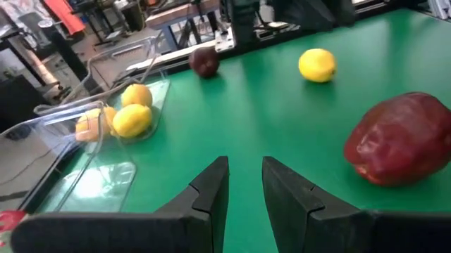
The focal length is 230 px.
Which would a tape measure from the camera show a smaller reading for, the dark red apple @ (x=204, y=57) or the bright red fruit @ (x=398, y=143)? The bright red fruit
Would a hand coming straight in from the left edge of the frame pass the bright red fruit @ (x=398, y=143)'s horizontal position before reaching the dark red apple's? No
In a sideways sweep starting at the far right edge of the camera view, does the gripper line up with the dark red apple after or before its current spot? After
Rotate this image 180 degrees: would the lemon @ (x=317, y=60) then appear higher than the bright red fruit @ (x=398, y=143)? No
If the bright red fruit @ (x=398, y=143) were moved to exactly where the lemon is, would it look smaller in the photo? Yes
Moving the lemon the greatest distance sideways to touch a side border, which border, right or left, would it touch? Left
